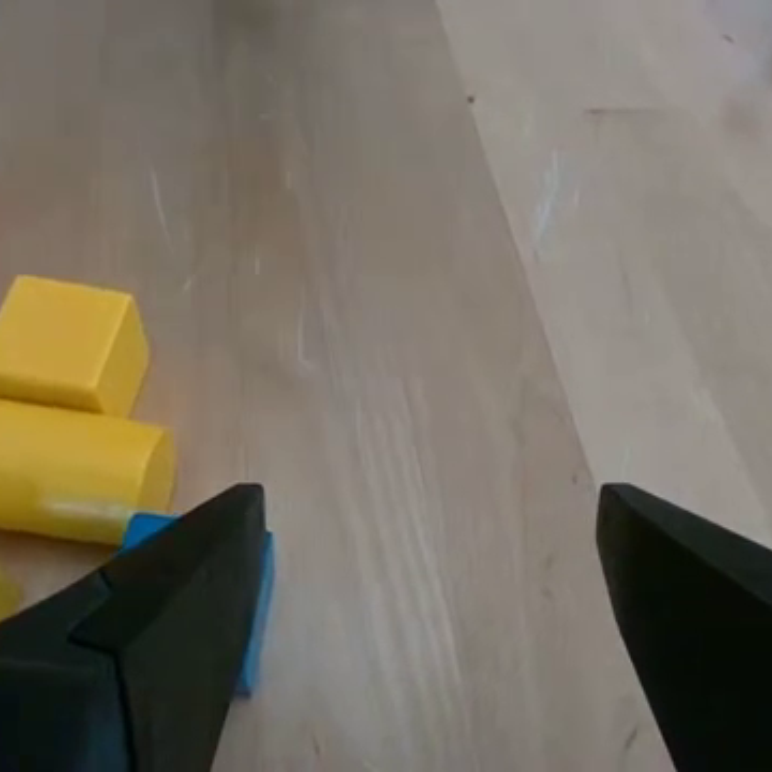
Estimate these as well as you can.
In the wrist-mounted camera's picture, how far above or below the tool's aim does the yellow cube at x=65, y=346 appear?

7 mm up in the tool frame.

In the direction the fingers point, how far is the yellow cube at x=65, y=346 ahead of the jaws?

Close to 63 mm.

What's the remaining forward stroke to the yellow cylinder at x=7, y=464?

42 mm more.

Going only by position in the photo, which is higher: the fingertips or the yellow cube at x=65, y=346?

The yellow cube at x=65, y=346 is higher in the photo.

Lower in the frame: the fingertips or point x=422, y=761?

In the frame, point x=422, y=761 appears lower than the fingertips.

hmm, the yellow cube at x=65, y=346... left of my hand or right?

Left.

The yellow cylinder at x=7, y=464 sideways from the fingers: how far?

91 mm left, roughly.

